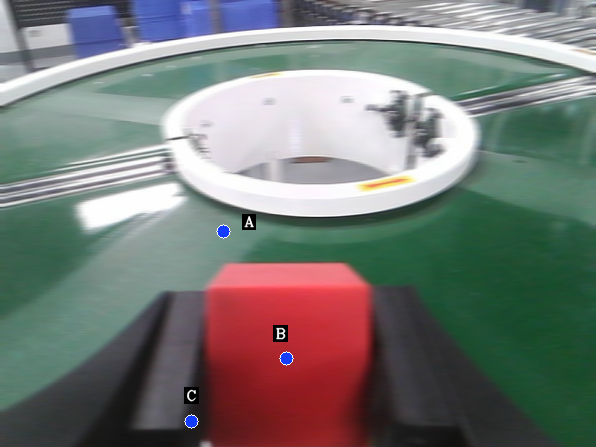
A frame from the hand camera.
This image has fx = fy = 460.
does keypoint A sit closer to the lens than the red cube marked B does No
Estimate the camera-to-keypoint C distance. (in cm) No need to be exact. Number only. 8
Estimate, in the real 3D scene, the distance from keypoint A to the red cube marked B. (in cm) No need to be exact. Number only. 56
